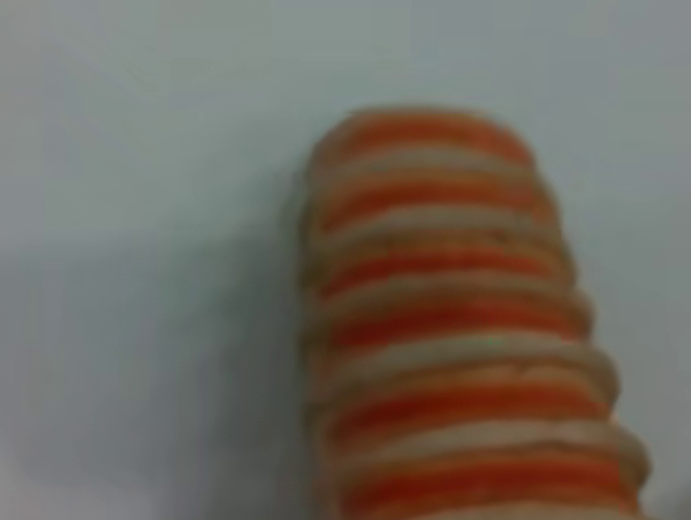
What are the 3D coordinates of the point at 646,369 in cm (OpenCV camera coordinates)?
(7.1, 2.6, 27.1)

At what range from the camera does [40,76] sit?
0.289m

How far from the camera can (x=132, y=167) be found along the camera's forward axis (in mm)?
281

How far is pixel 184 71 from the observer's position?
29.3cm

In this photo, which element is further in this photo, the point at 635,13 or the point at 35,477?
the point at 635,13

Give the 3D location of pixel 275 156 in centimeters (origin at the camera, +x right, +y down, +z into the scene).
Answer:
(-1.8, -2.7, 28.5)

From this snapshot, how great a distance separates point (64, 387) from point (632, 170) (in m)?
0.153

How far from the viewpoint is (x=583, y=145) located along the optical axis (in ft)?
0.958

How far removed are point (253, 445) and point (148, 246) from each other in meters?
0.057

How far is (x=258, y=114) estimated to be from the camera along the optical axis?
11.39 inches

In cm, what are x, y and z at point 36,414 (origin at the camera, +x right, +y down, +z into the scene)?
(-7.2, 3.6, 25.6)

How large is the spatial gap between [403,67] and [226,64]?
48 mm

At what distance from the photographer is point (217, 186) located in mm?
281

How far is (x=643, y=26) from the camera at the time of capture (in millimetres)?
307

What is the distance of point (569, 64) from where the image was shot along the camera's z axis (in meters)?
0.301

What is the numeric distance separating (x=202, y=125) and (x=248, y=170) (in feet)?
0.059

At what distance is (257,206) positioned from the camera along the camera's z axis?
0.280 metres

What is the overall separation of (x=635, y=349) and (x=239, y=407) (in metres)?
0.096

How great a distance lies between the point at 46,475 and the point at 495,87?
152 mm
